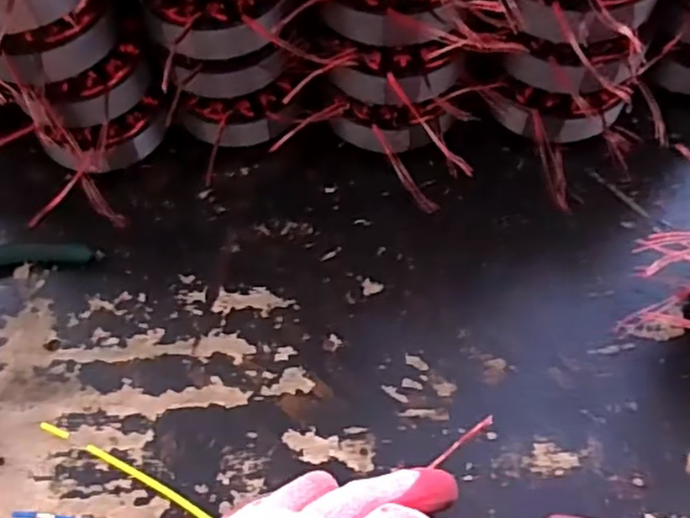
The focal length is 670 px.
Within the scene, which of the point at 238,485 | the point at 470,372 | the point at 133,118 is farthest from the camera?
the point at 133,118

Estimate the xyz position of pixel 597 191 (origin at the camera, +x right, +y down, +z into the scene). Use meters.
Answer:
(0.152, -0.041, 0.427)

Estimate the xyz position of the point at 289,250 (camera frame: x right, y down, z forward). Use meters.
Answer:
(-0.034, -0.005, 0.405)

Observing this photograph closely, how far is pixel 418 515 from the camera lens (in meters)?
0.256

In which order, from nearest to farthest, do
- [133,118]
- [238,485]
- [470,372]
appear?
[238,485], [470,372], [133,118]

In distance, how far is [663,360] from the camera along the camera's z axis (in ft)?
1.232

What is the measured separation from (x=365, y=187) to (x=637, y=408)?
0.195 metres

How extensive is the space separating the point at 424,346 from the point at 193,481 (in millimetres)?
141

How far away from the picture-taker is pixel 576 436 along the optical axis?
0.351 meters

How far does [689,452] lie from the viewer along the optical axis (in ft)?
1.142

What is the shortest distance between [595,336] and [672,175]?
12.5 cm

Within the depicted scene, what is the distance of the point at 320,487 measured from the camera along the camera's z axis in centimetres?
27.0

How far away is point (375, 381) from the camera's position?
1.191ft

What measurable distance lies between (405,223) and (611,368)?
5.44 inches

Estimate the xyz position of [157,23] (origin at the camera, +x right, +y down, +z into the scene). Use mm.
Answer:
(-103, -129, 362)

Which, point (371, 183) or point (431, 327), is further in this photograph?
point (371, 183)

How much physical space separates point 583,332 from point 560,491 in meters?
0.090

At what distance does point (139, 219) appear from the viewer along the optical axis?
0.410 metres

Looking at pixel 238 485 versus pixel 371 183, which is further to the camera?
pixel 371 183

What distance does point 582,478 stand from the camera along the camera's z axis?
1.114ft

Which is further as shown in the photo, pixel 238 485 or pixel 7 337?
pixel 7 337

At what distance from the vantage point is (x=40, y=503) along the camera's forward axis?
32.2cm
